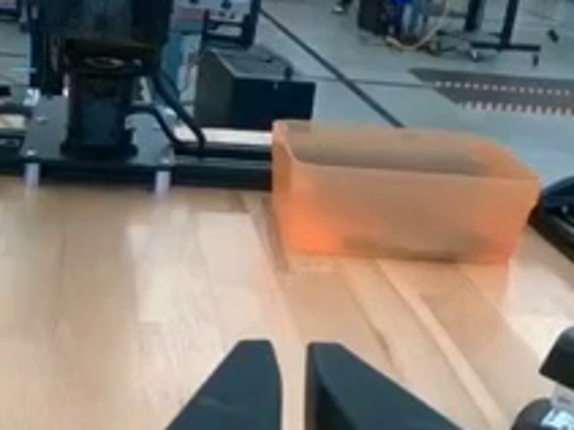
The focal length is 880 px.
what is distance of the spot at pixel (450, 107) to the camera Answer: Around 4.707 metres.
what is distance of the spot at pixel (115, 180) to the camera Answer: Around 0.727 metres.
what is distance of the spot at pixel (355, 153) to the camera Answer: Around 0.759 metres.
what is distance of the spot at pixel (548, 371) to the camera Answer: Around 0.435 metres.
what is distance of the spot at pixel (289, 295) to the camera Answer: Around 0.574 metres.
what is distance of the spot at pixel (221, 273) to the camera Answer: Around 0.587 metres.
